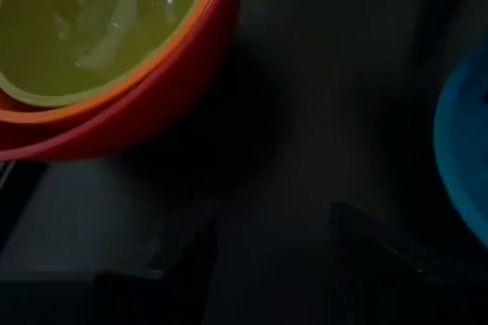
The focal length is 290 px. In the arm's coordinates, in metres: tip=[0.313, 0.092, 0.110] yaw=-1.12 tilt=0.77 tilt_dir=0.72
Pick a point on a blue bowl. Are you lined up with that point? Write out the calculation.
Blue bowl: at (487, 122)
Going straight down, the gripper lands at: (304, 246)
Offset right in the image ≈ 0.109 m
Offset up in the image ≈ 0.060 m
Image right, in the arm's axes = (cos(yaw), sin(yaw)) = (cos(-1.12), sin(-1.12)) = (0.436, -0.900)
Image up, in the arm's axes = (-sin(yaw), cos(yaw)) = (0.900, 0.436)
Move = offset right · image right + offset up · image up = 0.109 · (0.436, -0.900) + 0.060 · (0.900, 0.436) = (0.102, -0.072) m
New position = tip + move = (0.313, 0.092) + (0.102, -0.072) = (0.415, 0.020) m
Length of the move = √(0.102² + (-0.072)²) = 0.125 m
Lined up (within 0.02 m)? 0.125 ≥ 0.02, so no
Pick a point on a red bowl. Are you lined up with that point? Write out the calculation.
Red bowl: at (51, 144)
Going straight down, the gripper lands at: (304, 246)
Offset right in the image ≈ -0.116 m
Offset up in the image ≈ 0.043 m
Image right, in the arm's axes = (cos(yaw), sin(yaw)) = (cos(-1.12), sin(-1.12)) = (0.436, -0.900)
Image up, in the arm's axes = (-sin(yaw), cos(yaw)) = (0.900, 0.436)
Move = offset right · image right + offset up · image up = -0.116 · (0.436, -0.900) + 0.043 · (0.900, 0.436) = (-0.012, 0.123) m
New position = tip + move = (0.313, 0.092) + (-0.012, 0.123) = (0.301, 0.215) m
Length of the move = √((-0.012)² + 0.123²) = 0.124 m
Lined up (within 0.02 m)? 0.124 ≥ 0.02, so no
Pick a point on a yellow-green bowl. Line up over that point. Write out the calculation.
Yellow-green bowl: at (69, 48)
Going straight down, the gripper lands at: (304, 246)
Offset right in the image ≈ -0.172 m
Offset up in the image ≈ 0.153 m
Image right, in the arm's axes = (cos(yaw), sin(yaw)) = (cos(-1.12), sin(-1.12)) = (0.436, -0.900)
Image up, in the arm's axes = (-sin(yaw), cos(yaw)) = (0.900, 0.436)
Move = offset right · image right + offset up · image up = -0.172 · (0.436, -0.900) + 0.153 · (0.900, 0.436) = (0.063, 0.222) m
New position = tip + move = (0.313, 0.092) + (0.063, 0.222) = (0.376, 0.314) m
Length of the move = √(0.063² + 0.222²) = 0.231 m
Lined up to begin with (within 0.02 m)? 0.231 ≥ 0.02, so no
